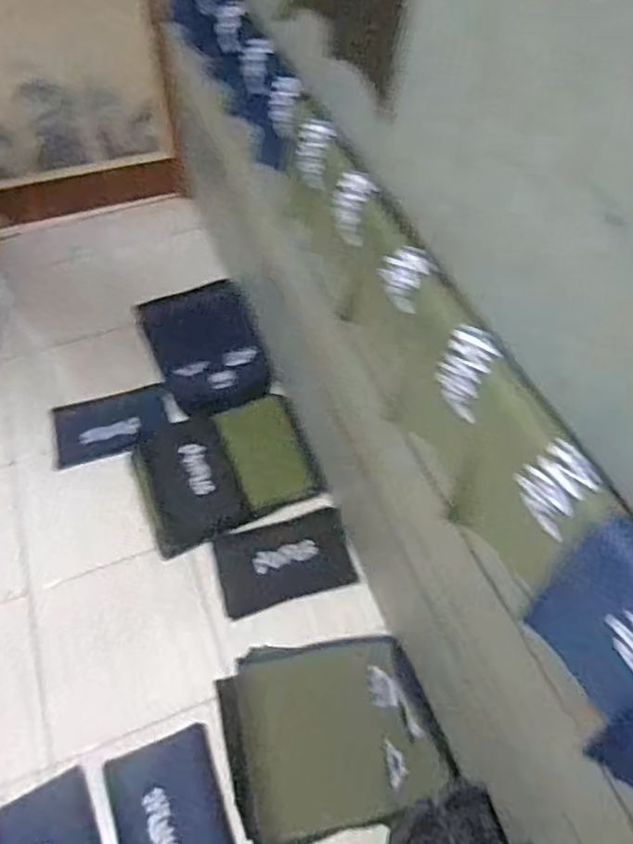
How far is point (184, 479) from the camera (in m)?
1.729
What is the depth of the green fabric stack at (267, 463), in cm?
181.0
